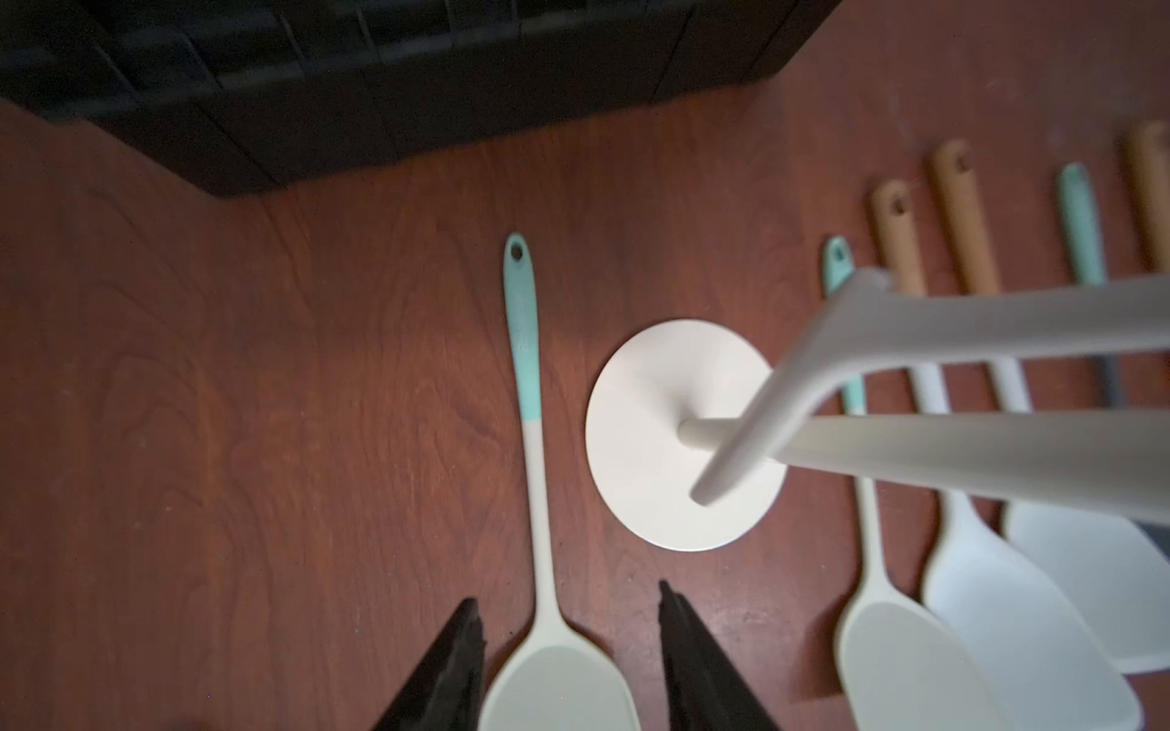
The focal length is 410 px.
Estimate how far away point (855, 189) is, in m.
0.299
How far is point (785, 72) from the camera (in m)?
0.299
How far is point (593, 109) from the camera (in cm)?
26.0
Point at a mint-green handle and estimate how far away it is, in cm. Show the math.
Pixel: (518, 262)
Edge pixels: (515, 233), (529, 420)
Size in the image = √((529 − 515)² + (420 − 233)²) = 188 px
True size ≈ 10.9 cm
Depth = focal length × true size ÷ size in the image = 410 × 10.9 ÷ 188 = 23.8 cm
